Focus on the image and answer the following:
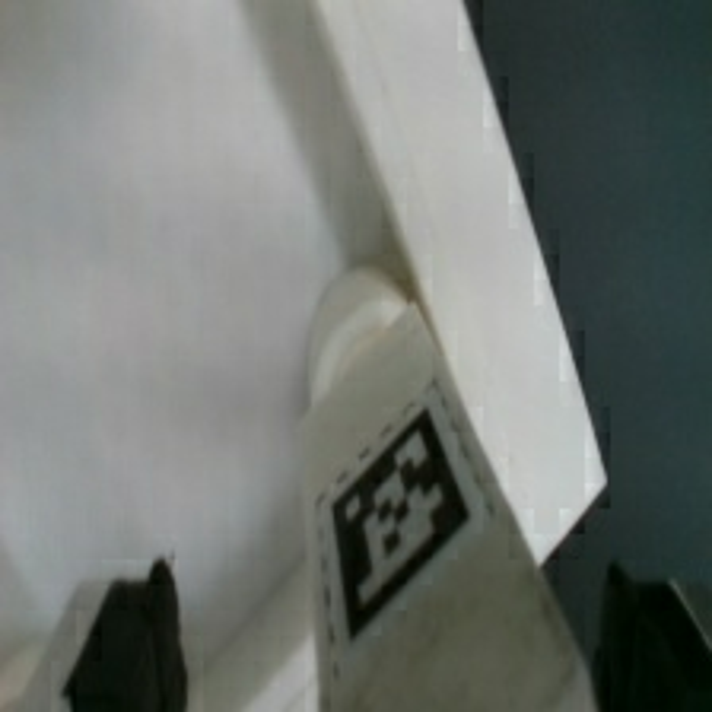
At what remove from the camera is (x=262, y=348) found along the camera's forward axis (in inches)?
5.83

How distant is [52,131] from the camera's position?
0.133m

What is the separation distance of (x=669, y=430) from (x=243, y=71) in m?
0.151

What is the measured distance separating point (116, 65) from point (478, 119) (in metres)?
0.094

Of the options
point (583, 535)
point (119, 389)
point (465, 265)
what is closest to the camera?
point (465, 265)

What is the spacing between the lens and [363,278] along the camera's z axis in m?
0.139

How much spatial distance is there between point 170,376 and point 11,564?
0.057 metres

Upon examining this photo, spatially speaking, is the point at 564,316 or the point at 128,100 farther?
the point at 564,316

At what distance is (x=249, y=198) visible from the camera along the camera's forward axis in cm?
14.2

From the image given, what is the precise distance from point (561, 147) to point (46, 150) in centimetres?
14.5

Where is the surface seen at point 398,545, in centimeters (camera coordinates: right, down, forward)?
(0.6, 1.8, 8.0)

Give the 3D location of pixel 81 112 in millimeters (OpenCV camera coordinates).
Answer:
(-74, -35, 133)

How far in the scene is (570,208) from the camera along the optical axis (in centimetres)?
15.4

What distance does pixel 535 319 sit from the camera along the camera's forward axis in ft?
0.423

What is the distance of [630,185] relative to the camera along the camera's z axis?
0.509 ft

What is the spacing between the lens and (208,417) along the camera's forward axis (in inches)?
5.88

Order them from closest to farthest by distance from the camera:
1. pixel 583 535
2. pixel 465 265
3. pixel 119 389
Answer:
pixel 465 265 < pixel 119 389 < pixel 583 535

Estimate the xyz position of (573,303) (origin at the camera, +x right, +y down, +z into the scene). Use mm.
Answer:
(67, -8, 159)

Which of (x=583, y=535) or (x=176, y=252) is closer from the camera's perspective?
(x=176, y=252)

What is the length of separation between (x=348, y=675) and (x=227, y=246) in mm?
90

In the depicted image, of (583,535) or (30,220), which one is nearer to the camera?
(30,220)

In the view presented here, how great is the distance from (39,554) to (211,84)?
9.3 centimetres

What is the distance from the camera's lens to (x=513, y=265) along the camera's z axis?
0.126 meters
